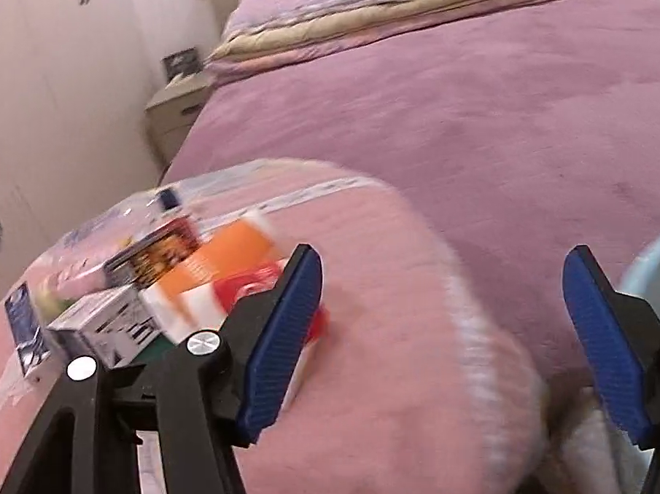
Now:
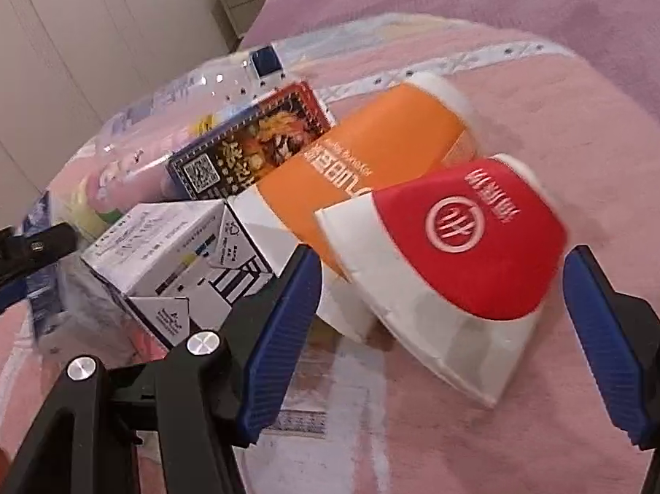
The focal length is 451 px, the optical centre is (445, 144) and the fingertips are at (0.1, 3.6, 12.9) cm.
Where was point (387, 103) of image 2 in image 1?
[230, 230]
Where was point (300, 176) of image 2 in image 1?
[179, 274]
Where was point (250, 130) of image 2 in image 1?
[154, 247]
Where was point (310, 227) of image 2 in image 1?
[183, 303]
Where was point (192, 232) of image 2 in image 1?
[115, 300]
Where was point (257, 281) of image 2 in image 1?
[153, 332]
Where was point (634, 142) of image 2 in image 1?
[401, 247]
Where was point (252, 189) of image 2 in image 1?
[155, 284]
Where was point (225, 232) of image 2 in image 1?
[135, 302]
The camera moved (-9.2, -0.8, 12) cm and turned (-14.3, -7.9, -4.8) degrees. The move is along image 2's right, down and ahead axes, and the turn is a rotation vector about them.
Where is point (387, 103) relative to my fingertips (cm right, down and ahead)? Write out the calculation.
Match in image 1: (230, 230)
Lens distortion: too large to triangulate
Estimated depth ~ 21.3 cm
Right of the camera = (x - centre x) * depth / focal length = (387 - 445) * 21.3 / 451 = -2.7 cm
Down from the camera = (y - centre y) * depth / focal length = (103 - 144) * 21.3 / 451 = -1.9 cm
From the fingertips = (right, down, depth) - fingertips = (-2.7, -1.9, 21.3) - (0.1, 3.6, 12.9) = (-2.8, -5.5, 8.4) cm
Between the fingers? no
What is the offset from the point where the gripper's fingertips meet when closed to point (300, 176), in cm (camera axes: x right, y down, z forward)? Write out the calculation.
Match in image 1: (179, 274)
Lens distortion: too large to triangulate
Estimated depth ~ 19.5 cm
Right of the camera ~ -6.5 cm
Down from the camera ~ 1.5 cm
From the fingertips = (right, down, depth) - fingertips = (-6.5, 1.5, 19.5) - (0.1, 3.6, 12.9) = (-6.6, -2.1, 6.6) cm
Between the fingers? no
